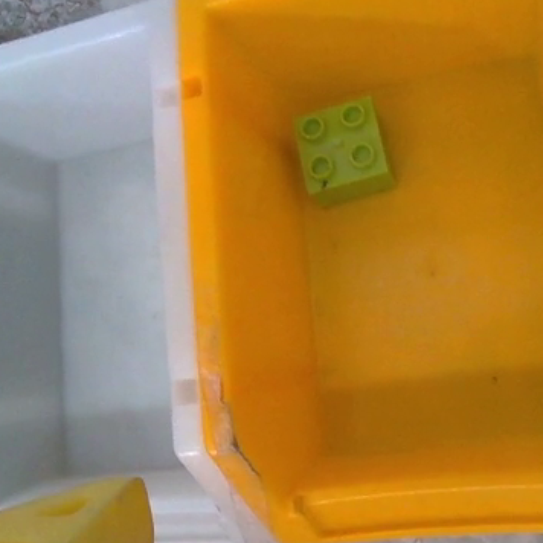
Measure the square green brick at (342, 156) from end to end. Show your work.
Actual size ≈ 3.5 cm
Opposite edges: (329, 108), (354, 198)
Size in pixels = √((354 - 329)² + (198 - 108)²) = 93 px
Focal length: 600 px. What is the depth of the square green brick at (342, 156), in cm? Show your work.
Distance = focal length · actual size / size in pixels = 600 · 3.5 / 93 = 22.6 cm
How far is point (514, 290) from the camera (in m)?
0.22
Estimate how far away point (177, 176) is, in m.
0.18
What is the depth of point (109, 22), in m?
0.19
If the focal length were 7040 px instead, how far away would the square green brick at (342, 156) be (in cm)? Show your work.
Distance = focal length · actual size / size in pixels = 7040 · 3.5 / 93 = 264.9 cm
